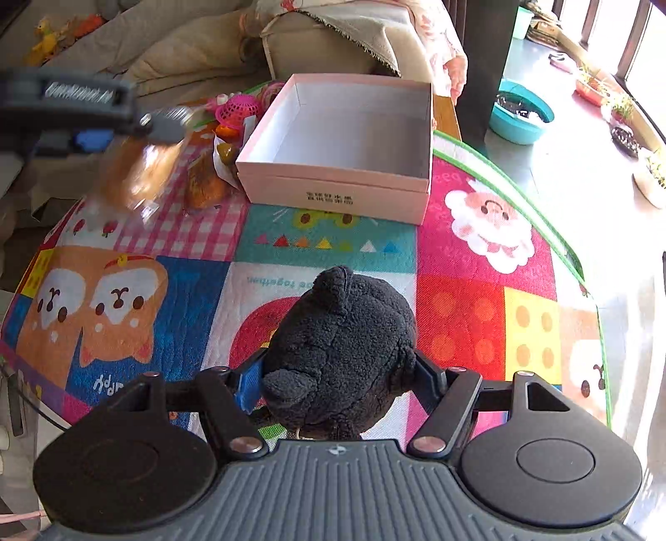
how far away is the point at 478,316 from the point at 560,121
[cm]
The distance is about 171.2cm.
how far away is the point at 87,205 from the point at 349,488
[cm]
The distance is about 57.0cm.
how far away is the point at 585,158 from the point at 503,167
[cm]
The distance is about 60.0cm.
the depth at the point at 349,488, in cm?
It's about 4.6cm away.
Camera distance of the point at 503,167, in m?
The camera is 1.058m from the point at 503,167.
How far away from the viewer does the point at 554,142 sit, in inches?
The point at 554,142 sits about 44.4in away.
